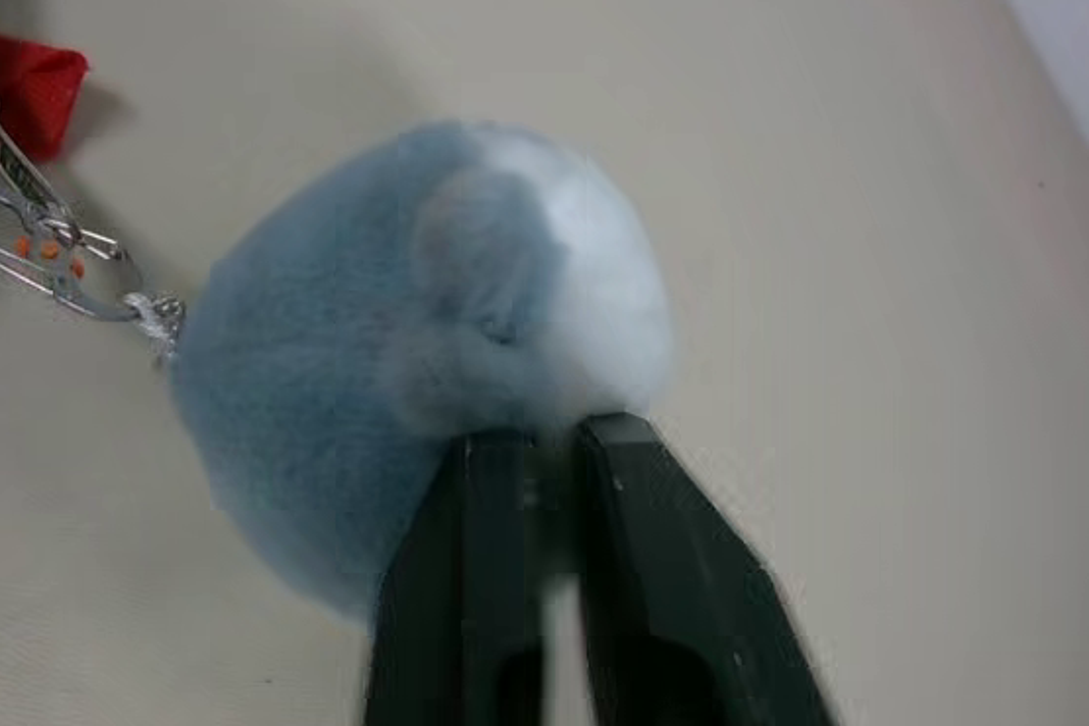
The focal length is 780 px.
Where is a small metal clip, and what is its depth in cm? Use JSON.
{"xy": [32, 244], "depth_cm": 13.8}
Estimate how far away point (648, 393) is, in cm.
9.6
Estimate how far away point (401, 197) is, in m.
0.097
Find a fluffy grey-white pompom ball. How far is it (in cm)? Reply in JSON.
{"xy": [420, 354], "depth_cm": 8.8}
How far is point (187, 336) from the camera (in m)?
0.106
